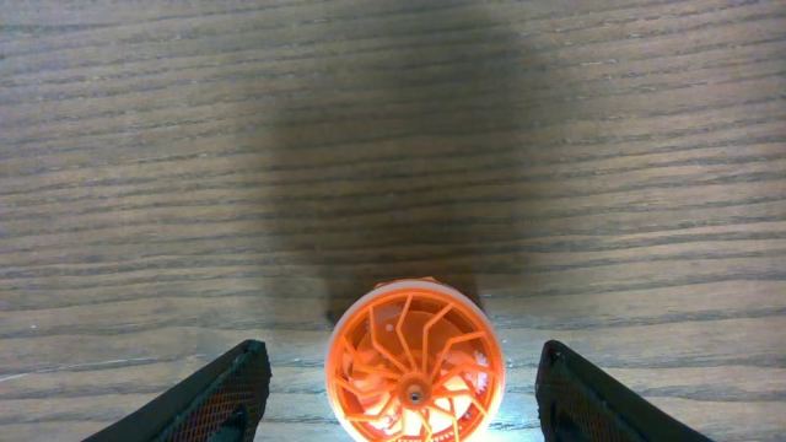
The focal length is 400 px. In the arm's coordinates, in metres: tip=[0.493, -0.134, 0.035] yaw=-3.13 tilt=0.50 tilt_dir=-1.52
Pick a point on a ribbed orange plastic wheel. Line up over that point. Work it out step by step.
Ribbed orange plastic wheel: pixel (415, 362)
Where the gripper would land: (393, 347)
Error right in the image ≈ 0.006 m
Error up in the image ≈ -0.005 m
Image right, in the arm's axes = (cos(yaw), sin(yaw)) = (cos(-3.13), sin(-3.13)) = (-1.000, -0.012)
Image up, in the arm's axes = (-sin(yaw), cos(yaw)) = (0.012, -1.000)
Move = error right × image right + error up × image up = 0.006 × (-1.000, -0.012) + (-0.005) × (0.012, -1.000) = (-0.006, 0.005) m
New position = tip + move = (0.493, -0.134) + (-0.006, 0.005) = (0.487, -0.129) m
Length of the move = √((-0.006)² + 0.005²) = 0.008 m
Lined up to begin with (within 0.02 m)? 0.008 < 0.02, so yes
